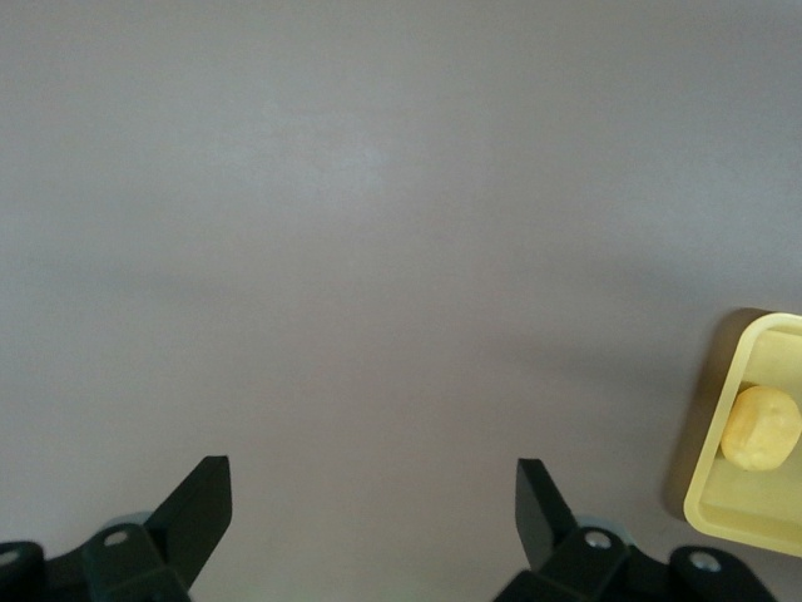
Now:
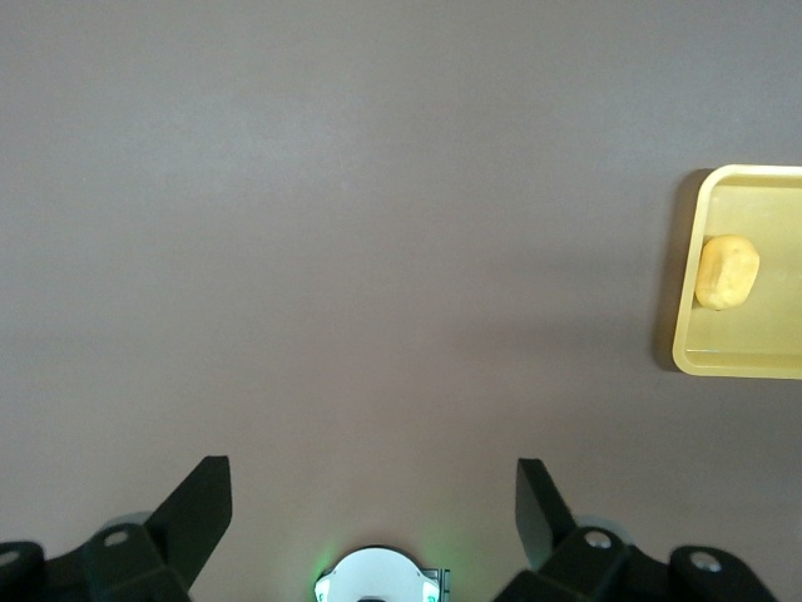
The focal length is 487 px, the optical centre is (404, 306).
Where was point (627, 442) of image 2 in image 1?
hidden
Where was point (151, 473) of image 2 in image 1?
[120, 504]
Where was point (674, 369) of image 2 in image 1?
[683, 520]
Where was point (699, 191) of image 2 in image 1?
[745, 329]
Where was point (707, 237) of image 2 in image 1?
[745, 383]
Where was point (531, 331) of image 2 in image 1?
[527, 446]
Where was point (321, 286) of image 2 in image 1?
[313, 356]
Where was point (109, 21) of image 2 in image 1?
[147, 62]
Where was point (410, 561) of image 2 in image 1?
out of view
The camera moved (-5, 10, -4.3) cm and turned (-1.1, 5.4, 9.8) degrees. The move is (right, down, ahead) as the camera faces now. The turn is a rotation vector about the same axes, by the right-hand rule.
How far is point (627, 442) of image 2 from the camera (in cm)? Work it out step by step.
In image 1: hidden, so can't triangulate
Estimated depth ~ 66.1 cm
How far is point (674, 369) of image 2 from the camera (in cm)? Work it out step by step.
In image 1: (683, 520)
Lens distortion: small
Corrected for the turn = (683, 520) rotated by (1.1, -5.4, -9.8) degrees = (653, 455)
Disparity in y = 455 - 369 = 86 px
Pixels from centre = 455 - 306 = 149 px
Depth = (focal length * move down - pixels from centre * move ahead) / disparity = (487 * 10 - 149 * (-4.3)) / 86 = (4870 - (-640.7)) / 86 = 5510.7 / 86 = 64.1 cm
